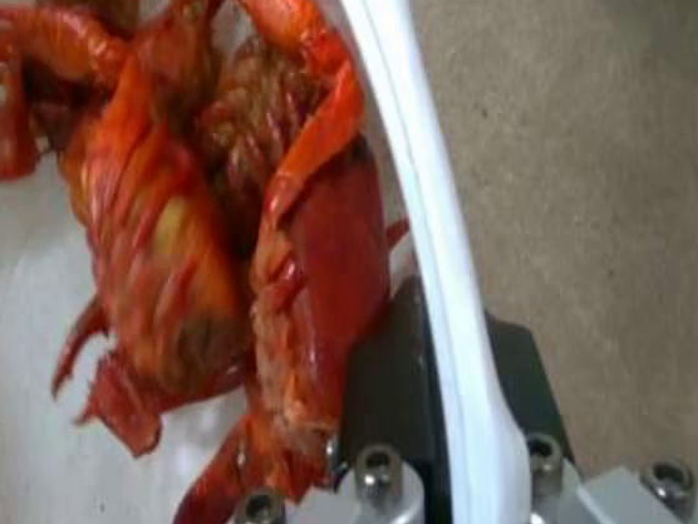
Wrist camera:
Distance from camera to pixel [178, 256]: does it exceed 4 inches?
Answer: yes
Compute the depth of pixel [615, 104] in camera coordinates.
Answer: It's 25.6 inches away.
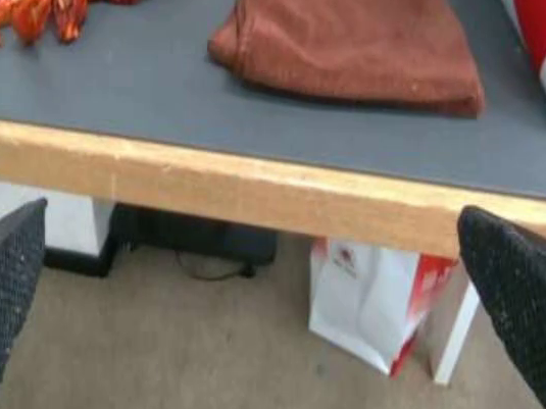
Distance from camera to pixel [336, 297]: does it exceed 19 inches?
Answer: yes
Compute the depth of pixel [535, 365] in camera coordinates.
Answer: It's 4.0 inches away.
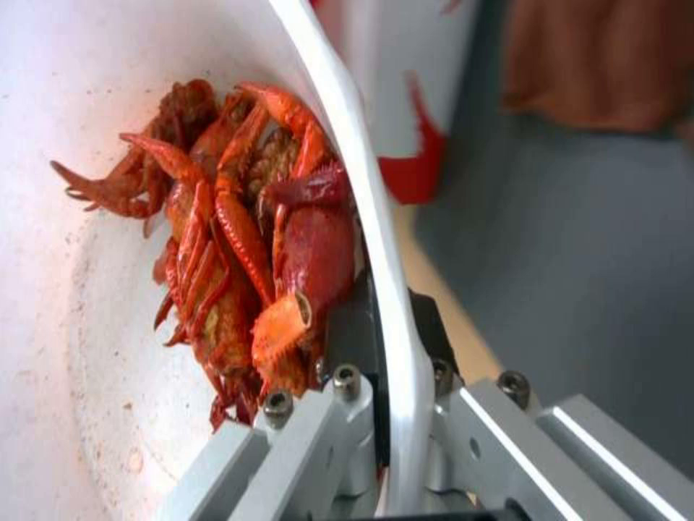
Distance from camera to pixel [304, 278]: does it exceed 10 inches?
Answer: no
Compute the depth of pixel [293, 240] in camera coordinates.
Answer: It's 4.8 inches away.
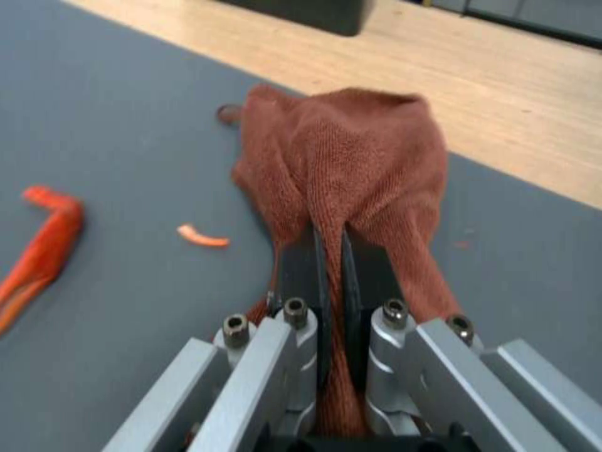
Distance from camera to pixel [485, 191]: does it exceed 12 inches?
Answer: no
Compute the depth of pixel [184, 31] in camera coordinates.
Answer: It's 13.2 inches away.
